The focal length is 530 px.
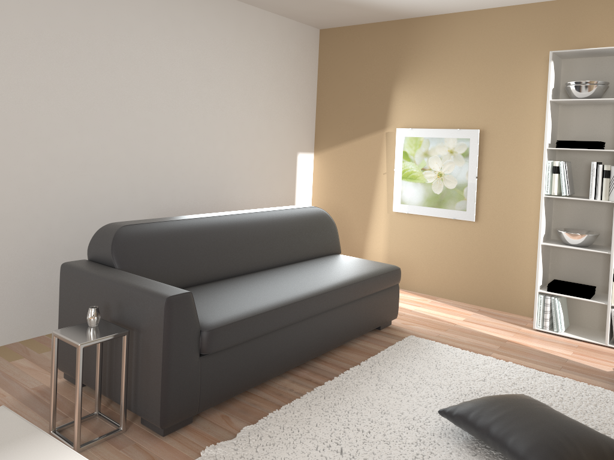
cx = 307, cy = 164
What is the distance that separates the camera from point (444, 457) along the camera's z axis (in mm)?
2259

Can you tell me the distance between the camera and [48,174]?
11.4 ft

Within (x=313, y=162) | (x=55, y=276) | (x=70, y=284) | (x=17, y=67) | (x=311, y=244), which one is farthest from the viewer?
(x=313, y=162)

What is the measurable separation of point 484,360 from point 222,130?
2.78 metres

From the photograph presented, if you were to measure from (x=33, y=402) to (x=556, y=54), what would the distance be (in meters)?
4.13

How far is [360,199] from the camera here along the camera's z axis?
5422mm

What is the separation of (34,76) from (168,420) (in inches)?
90.2

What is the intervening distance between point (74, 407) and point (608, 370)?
10.4ft

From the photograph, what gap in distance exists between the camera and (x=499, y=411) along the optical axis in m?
2.32

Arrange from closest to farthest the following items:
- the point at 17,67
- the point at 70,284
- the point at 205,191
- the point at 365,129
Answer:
the point at 70,284 < the point at 17,67 < the point at 205,191 < the point at 365,129

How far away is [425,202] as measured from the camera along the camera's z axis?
4.96 m

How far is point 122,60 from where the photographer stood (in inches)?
152

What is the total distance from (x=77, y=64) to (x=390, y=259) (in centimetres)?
330

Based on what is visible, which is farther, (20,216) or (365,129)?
(365,129)

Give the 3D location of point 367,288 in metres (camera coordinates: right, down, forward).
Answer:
(0.42, 0.84, 3.60)

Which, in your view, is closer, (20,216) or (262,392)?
(262,392)

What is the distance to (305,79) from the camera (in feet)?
18.4

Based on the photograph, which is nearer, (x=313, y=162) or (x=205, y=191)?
(x=205, y=191)

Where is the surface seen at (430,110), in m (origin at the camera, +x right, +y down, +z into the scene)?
(1.16, -0.51, 4.95)

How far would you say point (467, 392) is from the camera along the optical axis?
114 inches

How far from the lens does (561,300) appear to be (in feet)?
13.2

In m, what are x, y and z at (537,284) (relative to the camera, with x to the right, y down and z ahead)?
(1.77, 0.92, 4.06)

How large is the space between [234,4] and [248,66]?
56 centimetres
